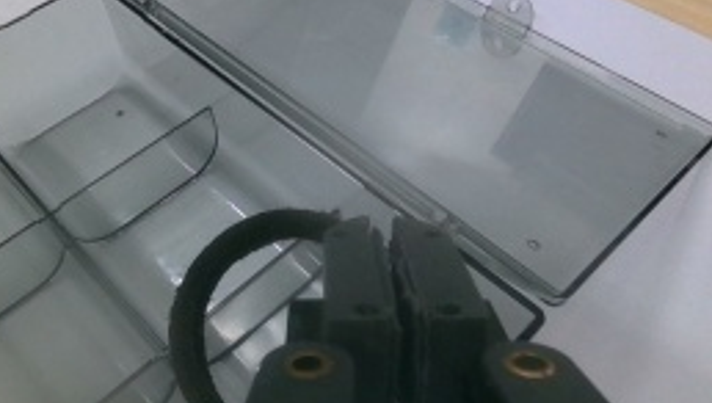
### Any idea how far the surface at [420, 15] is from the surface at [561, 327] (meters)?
roughly 0.144 meters

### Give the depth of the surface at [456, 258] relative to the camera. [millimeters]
roughly 90 millimeters

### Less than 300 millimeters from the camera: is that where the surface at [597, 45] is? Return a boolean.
true

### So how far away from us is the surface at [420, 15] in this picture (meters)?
roughly 0.256 meters

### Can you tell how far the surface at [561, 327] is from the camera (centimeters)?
roughly 17.3 centimeters

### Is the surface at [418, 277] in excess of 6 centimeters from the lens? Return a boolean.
true

